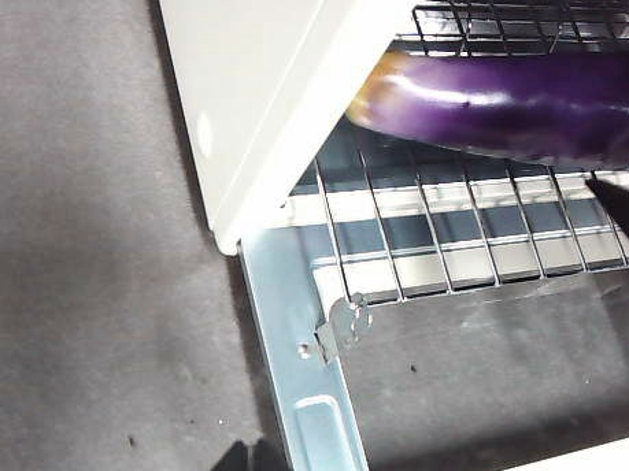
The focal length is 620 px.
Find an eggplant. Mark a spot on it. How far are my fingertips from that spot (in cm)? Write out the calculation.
Where the fingertips would meet: pixel (256, 457), depth: about 12.3 cm
Eggplant: pixel (592, 111), depth: about 26.4 cm
Ahead = object depth - fingertip depth = 26.4 - 12.3 = 14.1 cm
Right of the fingertips: about 14.3 cm
Down from the fingertips: about -11.3 cm
Straight-line distance = sqrt(ahead^2 + right^2 + down^2) = sqrt(14.1^2 + 14.3^2 + (-11.3)^2) = 23.0 cm
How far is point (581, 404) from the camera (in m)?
0.345
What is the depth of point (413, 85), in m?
0.259
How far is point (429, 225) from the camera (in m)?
0.315
